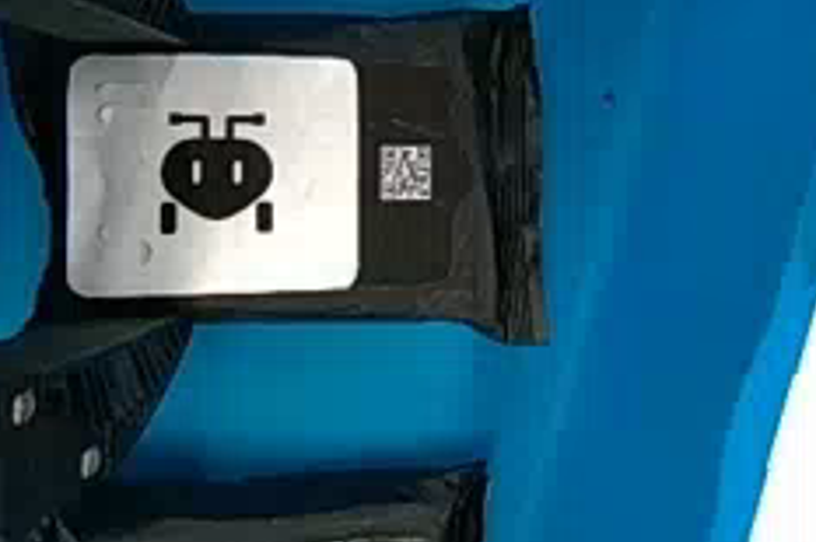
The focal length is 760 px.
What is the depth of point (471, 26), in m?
0.197
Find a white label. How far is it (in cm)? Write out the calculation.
Pixel: (211, 134)
Opposite edges: (213, 57), (213, 291)
Apparent span = 291 - 57 = 234 px
Actual span: about 5.5 cm
Depth = focal length * actual span / apparent span = 760 * 5.5 / 234 = 17.9 cm
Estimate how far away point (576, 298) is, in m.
0.242
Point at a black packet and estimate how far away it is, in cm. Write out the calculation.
Pixel: (443, 64)
Opposite edges: (46, 186), (540, 176)
Apparent span = sqrt((540 - 46)^2 + (186 - 176)^2) = 494 px
Actual span: about 12.1 cm
Depth = focal length * actual span / apparent span = 760 * 12.1 / 494 = 18.6 cm
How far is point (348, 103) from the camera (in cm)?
18.3
